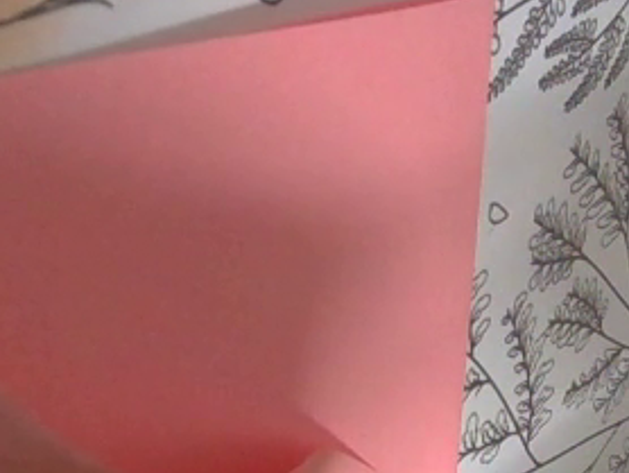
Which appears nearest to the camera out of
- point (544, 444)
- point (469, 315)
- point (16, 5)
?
point (16, 5)

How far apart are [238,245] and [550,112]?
0.049 m

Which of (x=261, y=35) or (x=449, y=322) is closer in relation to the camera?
(x=261, y=35)

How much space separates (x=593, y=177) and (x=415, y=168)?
1.60 inches

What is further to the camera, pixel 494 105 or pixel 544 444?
pixel 544 444

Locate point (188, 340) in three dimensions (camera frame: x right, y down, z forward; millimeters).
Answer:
(-10, 8, 70)

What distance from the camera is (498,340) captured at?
0.360ft

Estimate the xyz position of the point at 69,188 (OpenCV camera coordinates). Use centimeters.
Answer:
(-1.7, -0.3, 5.9)

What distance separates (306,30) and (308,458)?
0.041m

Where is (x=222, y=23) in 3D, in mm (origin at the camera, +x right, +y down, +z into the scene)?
(-7, -16, 66)

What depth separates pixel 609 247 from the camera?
0.415 feet

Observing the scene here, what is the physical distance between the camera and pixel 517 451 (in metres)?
0.122

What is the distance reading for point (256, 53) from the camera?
6.9 centimetres

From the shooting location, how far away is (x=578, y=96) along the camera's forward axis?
0.354ft

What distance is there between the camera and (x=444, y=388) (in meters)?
0.102

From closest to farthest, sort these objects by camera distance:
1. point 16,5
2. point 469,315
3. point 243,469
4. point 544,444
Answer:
point 16,5, point 243,469, point 469,315, point 544,444

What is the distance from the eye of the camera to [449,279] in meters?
0.096

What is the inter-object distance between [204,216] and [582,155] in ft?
0.202

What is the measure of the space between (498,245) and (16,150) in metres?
0.063

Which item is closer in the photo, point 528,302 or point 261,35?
point 261,35

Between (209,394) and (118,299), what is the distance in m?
0.014

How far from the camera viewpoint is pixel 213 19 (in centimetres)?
6.5

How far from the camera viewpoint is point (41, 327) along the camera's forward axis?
6.0 cm
